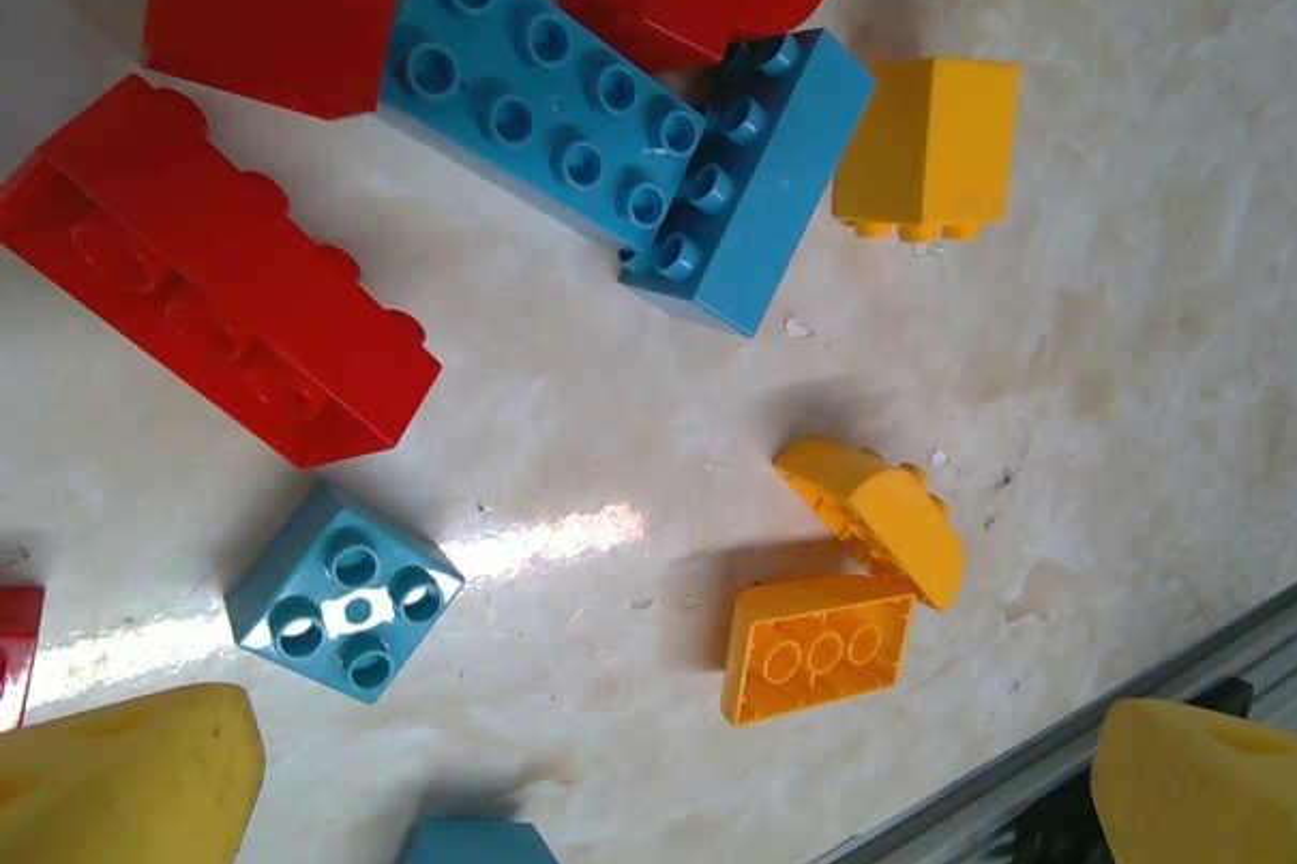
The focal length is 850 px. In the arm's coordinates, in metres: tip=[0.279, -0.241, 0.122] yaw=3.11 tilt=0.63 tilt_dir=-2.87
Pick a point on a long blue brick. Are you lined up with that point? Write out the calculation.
Long blue brick: pixel (498, 78)
Spot straight below the gripper: (387, 473)
Offset right in the image ≈ 0.021 m
Offset up in the image ≈ 0.078 m
Image right, in the arm's axes = (cos(yaw), sin(yaw)) = (cos(3.11), sin(3.11)) = (-1.000, 0.032)
Image up, in the arm's axes = (-sin(yaw), cos(yaw)) = (-0.032, -1.000)
Move = offset right * image right + offset up * image up = 0.021 * (-1.000, 0.032) + 0.078 * (-0.032, -1.000) = (-0.023, -0.077) m
Goal = tip + move = (0.279, -0.241) + (-0.023, -0.077) = (0.256, -0.318) m
Length of the move = sqrt((-0.023)^2 + (-0.077)^2) = 0.080 m
Lined up (within 0.02 m)? 0.080 >= 0.02, so no
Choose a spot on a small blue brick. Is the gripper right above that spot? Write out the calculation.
Small blue brick: pixel (346, 592)
Spot straight below the gripper: (387, 473)
Offset right in the image ≈ -0.014 m
Offset up in the image ≈ -0.016 m
Image right, in the arm's axes = (cos(yaw), sin(yaw)) = (cos(3.11), sin(3.11)) = (-1.000, 0.032)
Image up, in the arm's axes = (-sin(yaw), cos(yaw)) = (-0.032, -1.000)
Move = offset right * image right + offset up * image up = -0.014 * (-1.000, 0.032) + (-0.016) * (-0.032, -1.000) = (0.015, 0.016) m
Goal = tip + move = (0.279, -0.241) + (0.015, 0.016) = (0.294, -0.225) m
Length of the move = sqrt(0.015^2 + 0.016^2) = 0.022 m
Lined up (within 0.02 m)? 0.022 >= 0.02, so no
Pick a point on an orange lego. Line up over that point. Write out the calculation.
Orange lego: pixel (817, 639)
Spot straight below the gripper: (387, 473)
Offset right in the image ≈ 0.108 m
Offset up in the image ≈ -0.065 m
Image right, in the arm's axes = (cos(yaw), sin(yaw)) = (cos(3.11), sin(3.11)) = (-1.000, 0.032)
Image up, in the arm's axes = (-sin(yaw), cos(yaw)) = (-0.032, -1.000)
Move = offset right * image right + offset up * image up = 0.108 * (-1.000, 0.032) + (-0.065) * (-0.032, -1.000) = (-0.106, 0.068) m
Goal = tip + move = (0.279, -0.241) + (-0.106, 0.068) = (0.173, -0.173) m
Length of the move = sqrt((-0.106)^2 + 0.068^2) = 0.126 m
Lined up before moving (within 0.02 m)? 0.126 >= 0.02, so no
